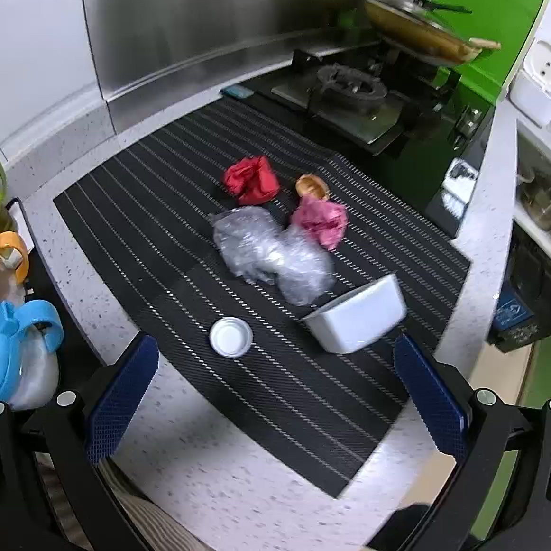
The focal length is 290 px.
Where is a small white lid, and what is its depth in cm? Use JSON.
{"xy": [229, 335], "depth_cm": 22.6}
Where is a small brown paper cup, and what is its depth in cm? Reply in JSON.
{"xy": [311, 185], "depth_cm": 30.4}
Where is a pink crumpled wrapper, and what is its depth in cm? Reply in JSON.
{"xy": [320, 222], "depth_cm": 26.0}
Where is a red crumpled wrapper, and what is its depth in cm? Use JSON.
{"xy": [252, 179], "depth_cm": 27.2}
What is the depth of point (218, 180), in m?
0.311
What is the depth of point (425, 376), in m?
0.080
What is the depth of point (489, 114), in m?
0.575
